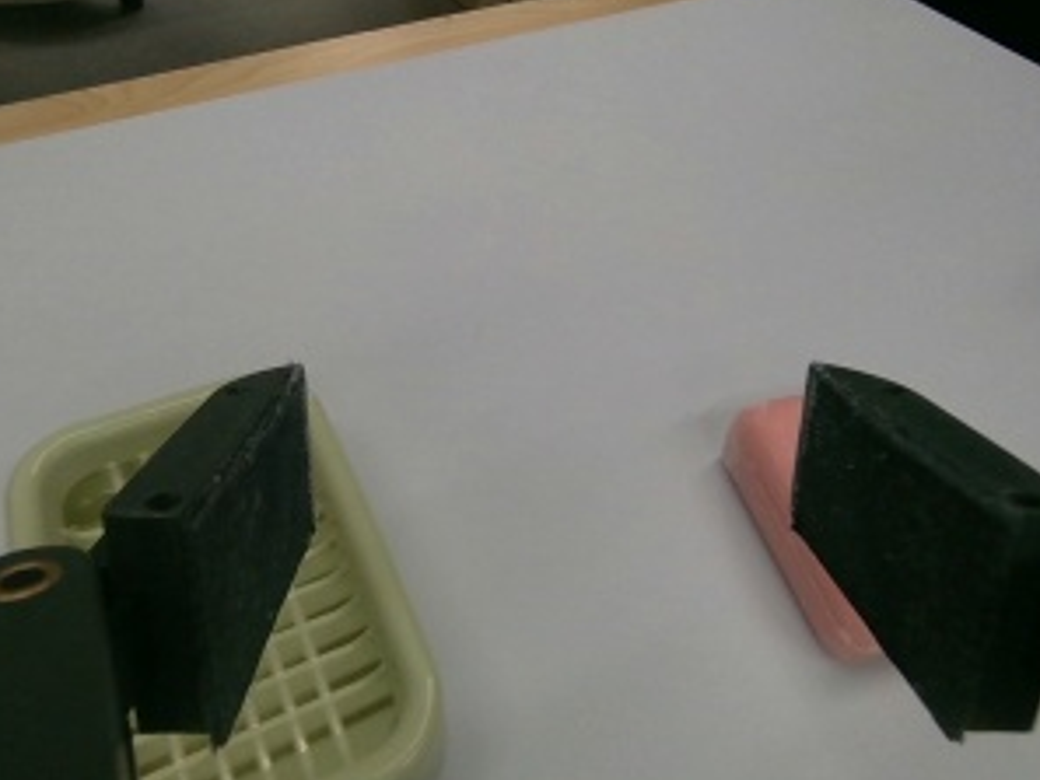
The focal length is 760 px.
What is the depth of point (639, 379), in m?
0.276
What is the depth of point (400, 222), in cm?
32.4
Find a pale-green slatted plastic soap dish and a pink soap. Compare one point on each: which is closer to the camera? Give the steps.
Pale-green slatted plastic soap dish: pixel (337, 718), depth ≈ 18.1 cm
Pink soap: pixel (768, 424), depth ≈ 23.1 cm
Depths: 18.1 < 23.1
Answer: pale-green slatted plastic soap dish
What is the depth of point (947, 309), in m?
0.308
